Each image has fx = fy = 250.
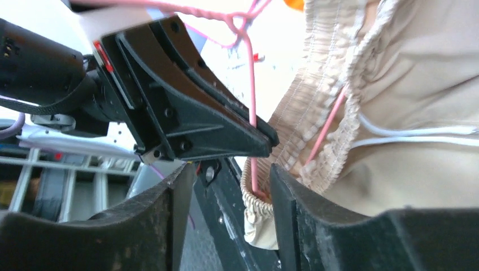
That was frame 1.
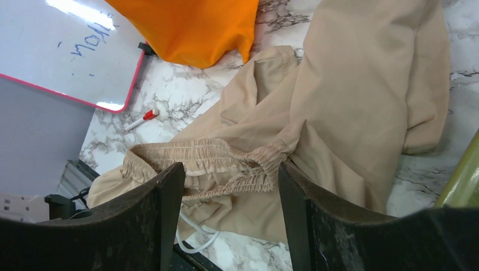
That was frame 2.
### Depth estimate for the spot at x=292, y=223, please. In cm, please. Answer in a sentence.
The distance between the lens and the spot at x=292, y=223 is 10.7 cm.

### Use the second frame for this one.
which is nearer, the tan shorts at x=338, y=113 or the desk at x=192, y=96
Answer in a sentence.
Weighing the tan shorts at x=338, y=113 against the desk at x=192, y=96 for camera distance, the nearer is the tan shorts.

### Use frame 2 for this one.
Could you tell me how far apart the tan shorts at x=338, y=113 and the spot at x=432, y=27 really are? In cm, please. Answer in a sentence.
Measured in 3D, the distance from the tan shorts at x=338, y=113 to the spot at x=432, y=27 is 12.1 cm.

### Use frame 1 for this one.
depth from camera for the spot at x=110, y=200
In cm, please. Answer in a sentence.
Measured from the camera, the spot at x=110, y=200 is 260.8 cm away.

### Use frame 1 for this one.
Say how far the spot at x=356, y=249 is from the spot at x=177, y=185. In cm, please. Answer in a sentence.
Measured in 3D, the distance from the spot at x=356, y=249 to the spot at x=177, y=185 is 8.4 cm.

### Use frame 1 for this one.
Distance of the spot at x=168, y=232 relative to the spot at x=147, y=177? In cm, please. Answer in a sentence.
As the crow flies, the spot at x=147, y=177 to the spot at x=168, y=232 is 84.4 cm.

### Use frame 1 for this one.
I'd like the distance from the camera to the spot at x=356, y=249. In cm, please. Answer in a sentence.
The distance from the camera to the spot at x=356, y=249 comes out to 4.7 cm.

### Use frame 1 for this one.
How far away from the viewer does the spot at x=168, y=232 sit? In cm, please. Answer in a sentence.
The distance from the camera to the spot at x=168, y=232 comes out to 10.0 cm.

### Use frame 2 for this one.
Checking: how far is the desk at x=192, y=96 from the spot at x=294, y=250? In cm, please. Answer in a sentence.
The 3D distance between the desk at x=192, y=96 and the spot at x=294, y=250 comes to 38.7 cm.

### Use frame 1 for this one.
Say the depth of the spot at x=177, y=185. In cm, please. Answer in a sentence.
The spot at x=177, y=185 has a depth from the camera of 11.4 cm.

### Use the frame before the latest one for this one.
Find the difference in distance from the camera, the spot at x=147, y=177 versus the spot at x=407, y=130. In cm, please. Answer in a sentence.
How much farther the spot at x=147, y=177 is than the spot at x=407, y=130 from the camera: 63.4 cm.

